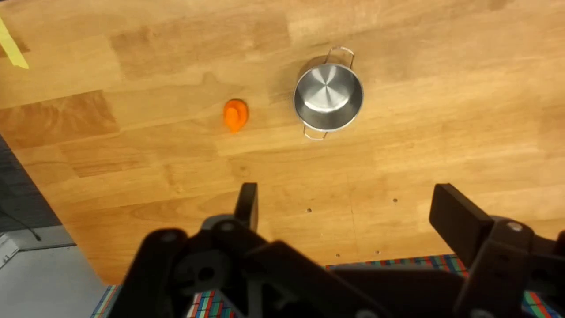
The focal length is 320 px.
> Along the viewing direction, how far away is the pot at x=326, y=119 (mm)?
The depth is 489mm.
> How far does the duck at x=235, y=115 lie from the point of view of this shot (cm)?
Maybe 49.0cm.
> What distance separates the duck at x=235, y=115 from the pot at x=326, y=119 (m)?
It comes to 0.139m.
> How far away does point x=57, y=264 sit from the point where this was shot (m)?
Close to 1.714m.
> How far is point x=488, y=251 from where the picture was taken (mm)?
Around 94mm.
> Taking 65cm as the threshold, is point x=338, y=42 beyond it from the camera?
No
